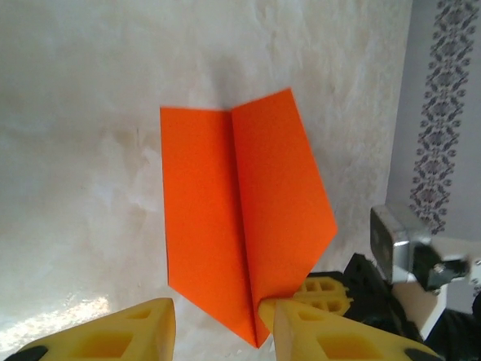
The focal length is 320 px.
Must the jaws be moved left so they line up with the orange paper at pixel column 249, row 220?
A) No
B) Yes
A) No
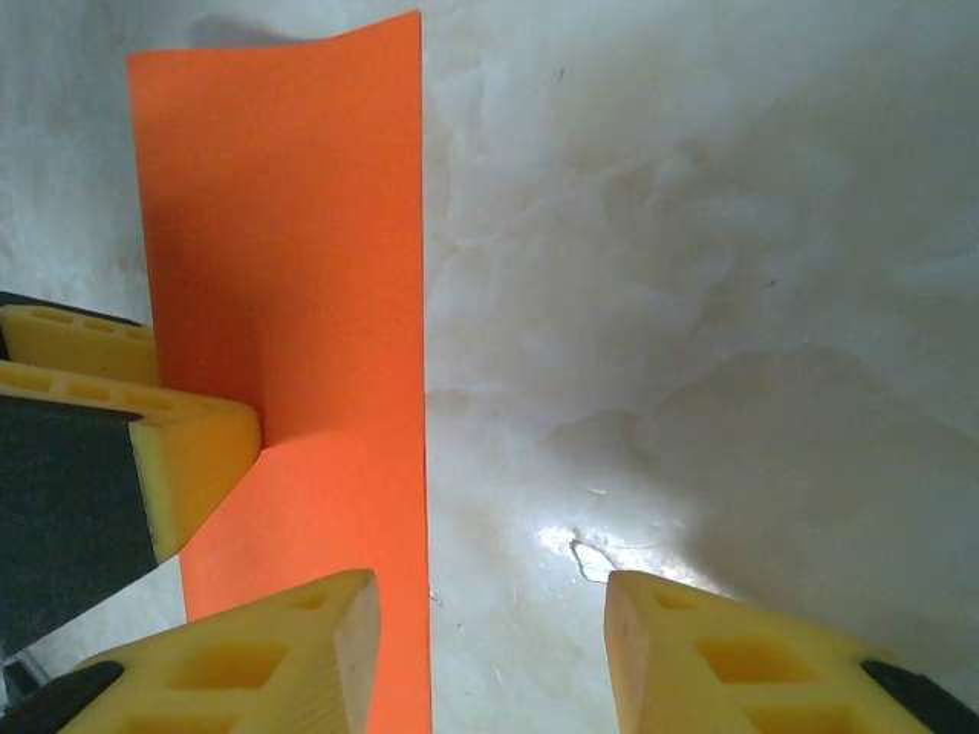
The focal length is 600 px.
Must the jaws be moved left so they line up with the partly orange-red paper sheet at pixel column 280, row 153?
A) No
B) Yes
B) Yes
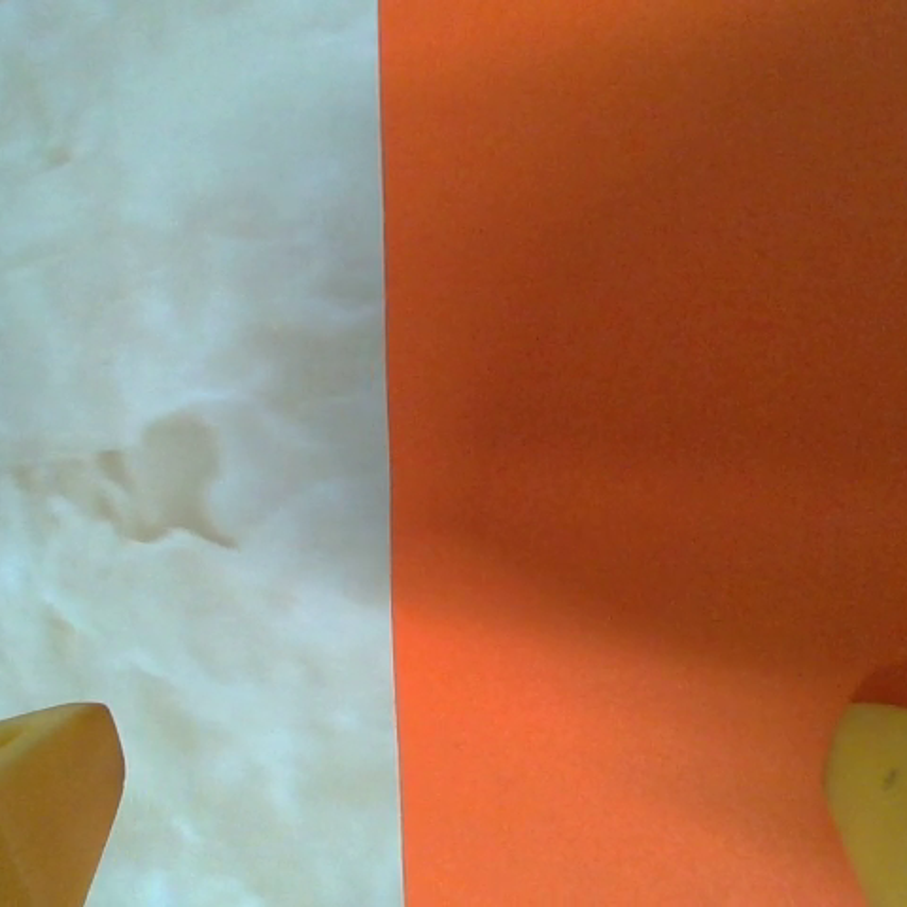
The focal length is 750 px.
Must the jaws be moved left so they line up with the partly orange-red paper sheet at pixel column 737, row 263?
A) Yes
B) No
B) No
